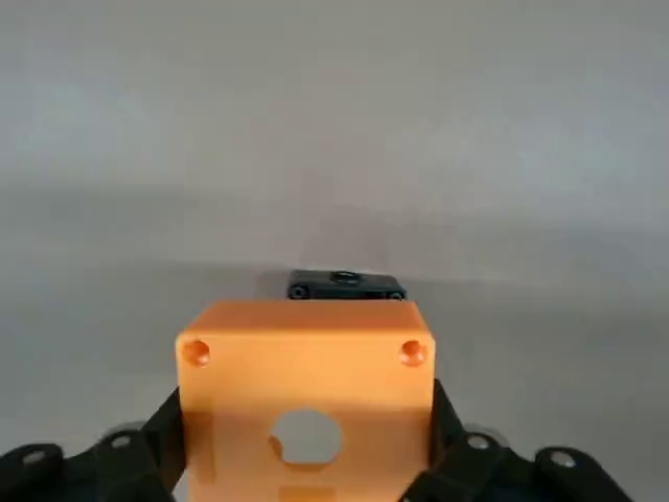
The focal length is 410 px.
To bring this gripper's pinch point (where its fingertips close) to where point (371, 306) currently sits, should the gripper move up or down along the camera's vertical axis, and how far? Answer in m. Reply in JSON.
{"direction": "up", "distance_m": 0.033}

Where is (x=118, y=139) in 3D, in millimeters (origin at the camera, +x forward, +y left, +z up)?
(247, 134, 72)

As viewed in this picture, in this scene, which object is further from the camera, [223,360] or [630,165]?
[630,165]

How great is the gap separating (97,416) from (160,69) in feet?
0.77

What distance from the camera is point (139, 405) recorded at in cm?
28.0

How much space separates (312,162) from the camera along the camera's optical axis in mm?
254

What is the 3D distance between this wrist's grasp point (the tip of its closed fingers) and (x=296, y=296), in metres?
0.09

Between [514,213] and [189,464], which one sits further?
[514,213]

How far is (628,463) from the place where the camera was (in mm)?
301

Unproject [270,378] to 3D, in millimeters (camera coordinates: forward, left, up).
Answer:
(119, 19, -36)

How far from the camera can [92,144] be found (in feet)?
0.81

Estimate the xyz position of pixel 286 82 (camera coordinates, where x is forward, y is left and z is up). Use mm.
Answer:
(244, 30, 106)

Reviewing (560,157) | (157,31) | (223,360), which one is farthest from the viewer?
(560,157)

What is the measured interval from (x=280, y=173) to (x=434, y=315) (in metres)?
0.14

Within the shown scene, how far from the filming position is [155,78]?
24.1 cm

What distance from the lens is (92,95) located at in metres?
0.24

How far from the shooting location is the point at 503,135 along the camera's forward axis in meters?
0.25

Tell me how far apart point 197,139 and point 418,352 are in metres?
0.20

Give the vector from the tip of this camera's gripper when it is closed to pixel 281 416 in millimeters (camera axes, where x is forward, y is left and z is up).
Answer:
(-35, 8, 3)

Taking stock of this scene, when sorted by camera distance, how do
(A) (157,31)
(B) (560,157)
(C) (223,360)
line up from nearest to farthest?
(C) (223,360) → (A) (157,31) → (B) (560,157)

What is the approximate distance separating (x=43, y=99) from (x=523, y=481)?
0.30 meters

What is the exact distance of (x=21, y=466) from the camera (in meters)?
0.09

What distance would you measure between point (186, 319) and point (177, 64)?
159 mm

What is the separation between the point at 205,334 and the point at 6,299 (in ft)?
0.75

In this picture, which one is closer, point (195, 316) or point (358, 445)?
point (358, 445)

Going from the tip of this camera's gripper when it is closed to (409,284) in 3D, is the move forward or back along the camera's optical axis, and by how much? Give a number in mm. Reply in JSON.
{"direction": "forward", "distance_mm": 114}

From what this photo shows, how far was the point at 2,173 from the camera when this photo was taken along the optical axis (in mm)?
248
